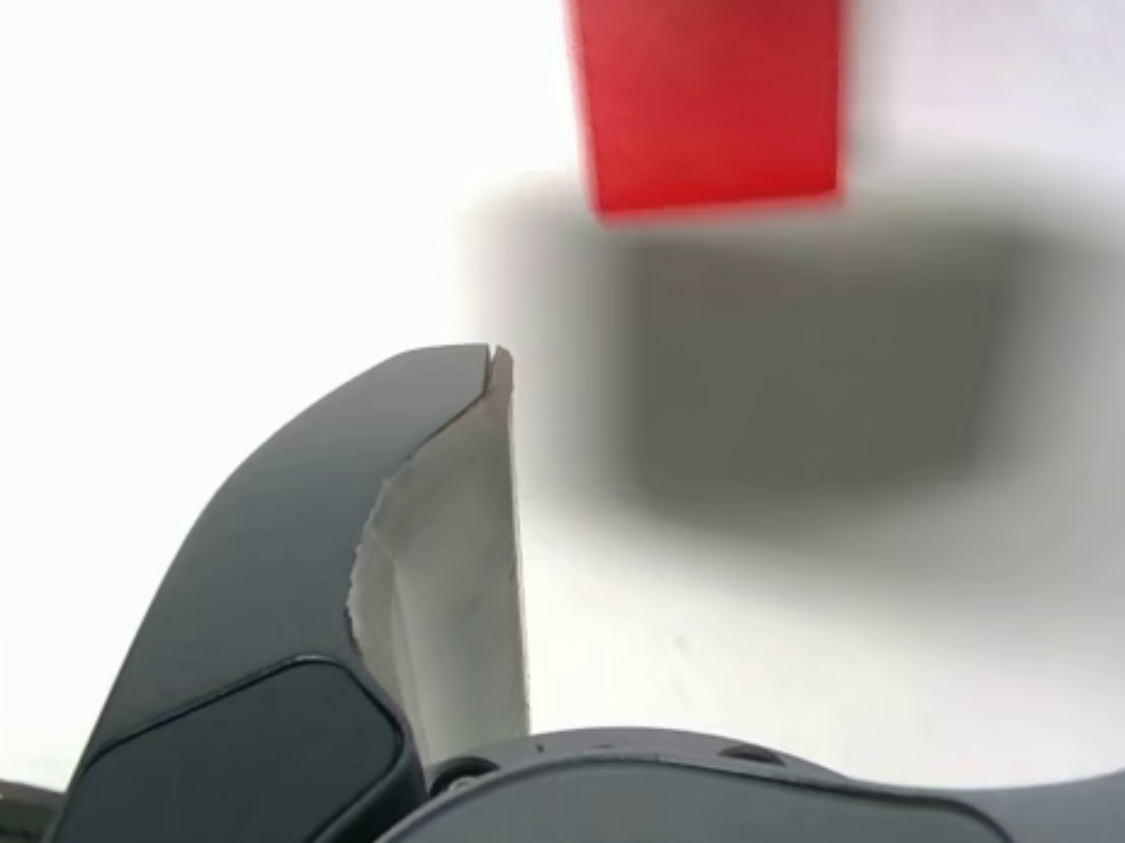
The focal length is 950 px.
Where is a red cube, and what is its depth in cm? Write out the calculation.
Location: (708, 59)
Edges: (575, 76), (841, 52)
Apparent span = √((841 - 575)² + (76 - 52)²) = 267 px
Actual span ≈ 3.9 cm
Depth = focal length × actual span / apparent span = 950 × 3.9 / 267 = 13.9 cm
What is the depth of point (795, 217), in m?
0.192
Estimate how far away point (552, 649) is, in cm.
27.7
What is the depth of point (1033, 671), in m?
0.245
